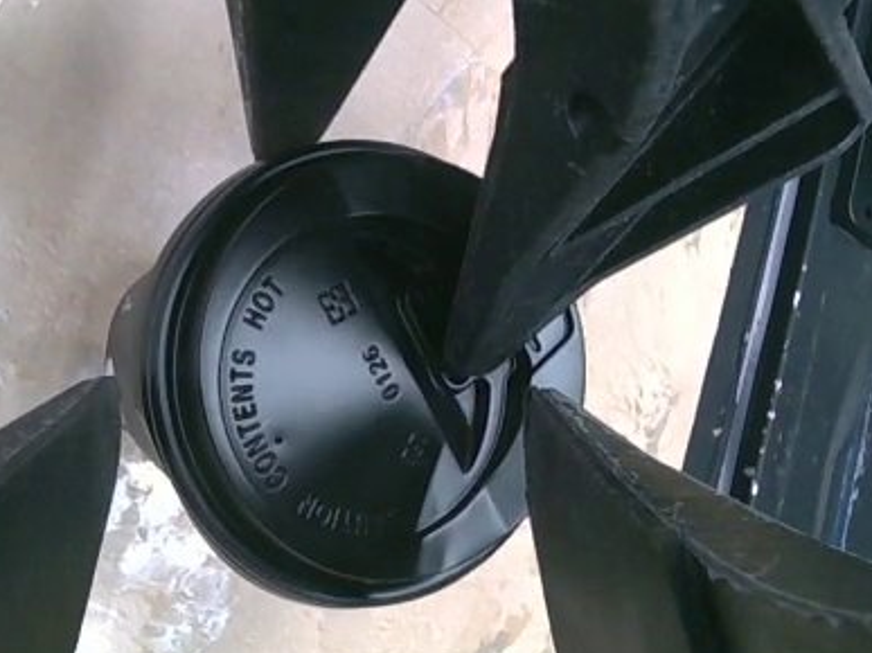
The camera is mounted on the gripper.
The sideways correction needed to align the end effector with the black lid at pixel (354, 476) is 6 mm right.
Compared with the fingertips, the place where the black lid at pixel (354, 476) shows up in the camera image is lower.
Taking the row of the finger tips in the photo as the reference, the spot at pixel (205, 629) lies below it.
